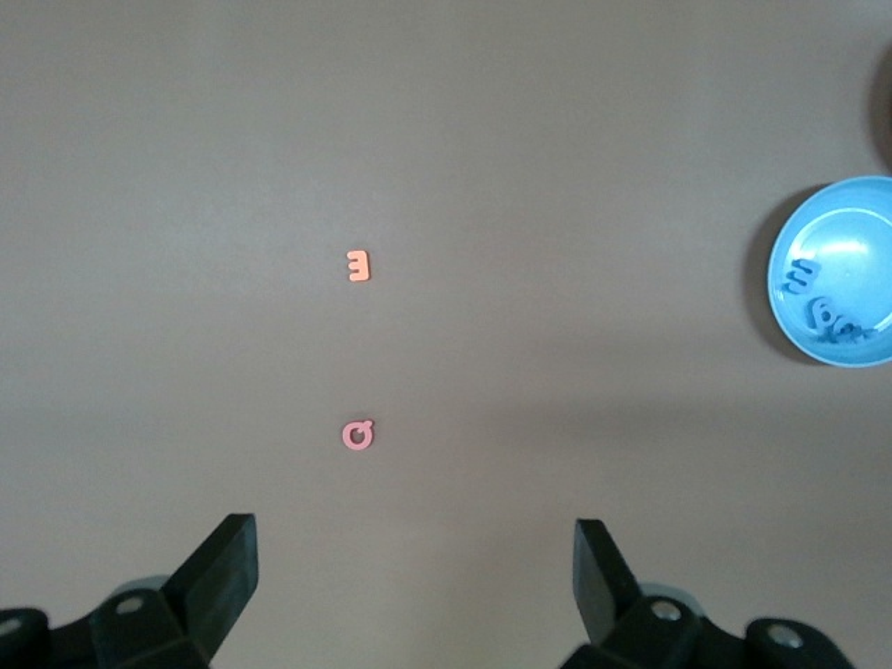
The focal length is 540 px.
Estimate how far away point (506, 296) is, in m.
0.59
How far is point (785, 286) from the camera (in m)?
0.58
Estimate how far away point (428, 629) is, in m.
0.64
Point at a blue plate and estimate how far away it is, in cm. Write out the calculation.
Position in the image: (831, 257)
Edge pixels: (829, 186), (829, 363)
Size in pixels = 363 - 186 = 177 px
Actual size ≈ 18.6 cm
Depth = focal length × actual size / size in pixels = 540 × 18.6 / 177 = 56.7 cm
